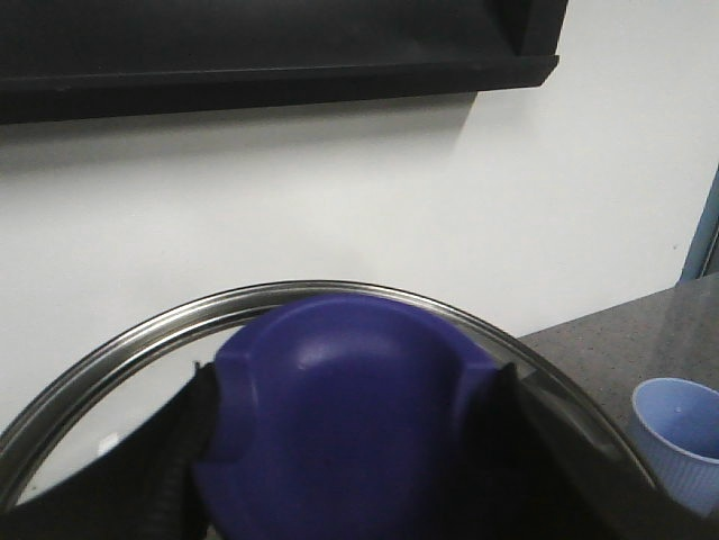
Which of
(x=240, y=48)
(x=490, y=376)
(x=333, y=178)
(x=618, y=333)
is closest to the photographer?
(x=490, y=376)

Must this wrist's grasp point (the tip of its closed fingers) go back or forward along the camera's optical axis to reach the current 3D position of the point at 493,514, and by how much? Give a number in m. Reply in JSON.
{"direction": "back", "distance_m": 0.023}

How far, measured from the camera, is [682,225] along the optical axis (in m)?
0.709

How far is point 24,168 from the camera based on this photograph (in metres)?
0.327

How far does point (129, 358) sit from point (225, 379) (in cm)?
7.9

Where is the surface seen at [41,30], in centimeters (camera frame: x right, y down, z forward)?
(-15.0, -10.2, 26.3)

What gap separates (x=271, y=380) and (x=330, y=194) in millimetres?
338

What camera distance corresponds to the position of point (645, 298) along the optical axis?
0.726 metres

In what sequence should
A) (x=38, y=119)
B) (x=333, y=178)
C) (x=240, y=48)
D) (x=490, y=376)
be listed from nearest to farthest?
1. (x=490, y=376)
2. (x=38, y=119)
3. (x=240, y=48)
4. (x=333, y=178)

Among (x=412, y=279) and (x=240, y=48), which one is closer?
(x=240, y=48)

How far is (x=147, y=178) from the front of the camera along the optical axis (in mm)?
364

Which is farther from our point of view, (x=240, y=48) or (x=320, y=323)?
(x=240, y=48)

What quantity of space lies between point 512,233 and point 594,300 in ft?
0.678

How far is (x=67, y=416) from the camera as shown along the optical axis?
152mm

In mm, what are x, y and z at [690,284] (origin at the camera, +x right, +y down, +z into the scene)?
(449, 49, 761)

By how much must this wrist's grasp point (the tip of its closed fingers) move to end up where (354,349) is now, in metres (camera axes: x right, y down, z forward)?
(-0.001, -0.012, 0.000)

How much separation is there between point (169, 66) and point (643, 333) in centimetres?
60.0

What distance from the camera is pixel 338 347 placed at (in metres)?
0.116

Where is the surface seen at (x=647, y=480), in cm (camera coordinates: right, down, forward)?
(4.0, 3.2, 7.8)

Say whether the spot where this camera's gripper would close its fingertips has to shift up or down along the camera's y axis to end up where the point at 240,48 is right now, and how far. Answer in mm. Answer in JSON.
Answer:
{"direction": "up", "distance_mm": 141}

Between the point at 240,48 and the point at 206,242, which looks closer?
the point at 240,48

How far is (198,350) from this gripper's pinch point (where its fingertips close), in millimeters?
78

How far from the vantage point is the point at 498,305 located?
60.3 centimetres

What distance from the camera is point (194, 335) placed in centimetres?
17.6

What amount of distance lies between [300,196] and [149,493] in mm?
356

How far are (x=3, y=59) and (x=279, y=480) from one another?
0.252 metres

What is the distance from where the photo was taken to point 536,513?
0.087 m
